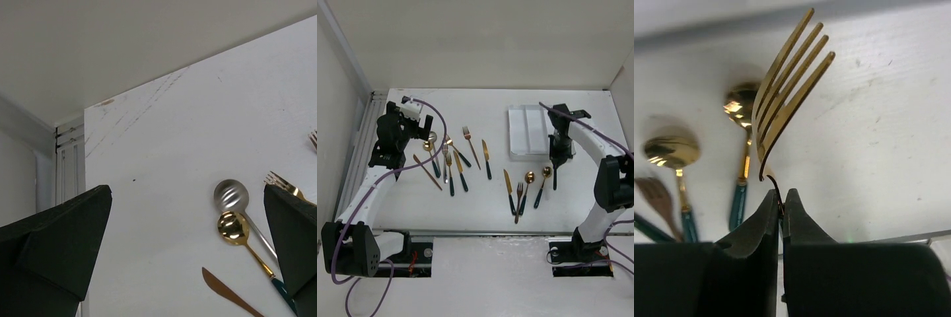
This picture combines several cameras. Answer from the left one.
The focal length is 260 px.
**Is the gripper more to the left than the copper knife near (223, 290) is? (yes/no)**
yes

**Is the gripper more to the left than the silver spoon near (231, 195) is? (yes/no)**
yes

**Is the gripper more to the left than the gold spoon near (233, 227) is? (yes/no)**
yes

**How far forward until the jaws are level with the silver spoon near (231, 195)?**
Approximately 109 millimeters.

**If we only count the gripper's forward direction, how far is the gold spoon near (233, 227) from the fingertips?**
Approx. 66 millimeters.

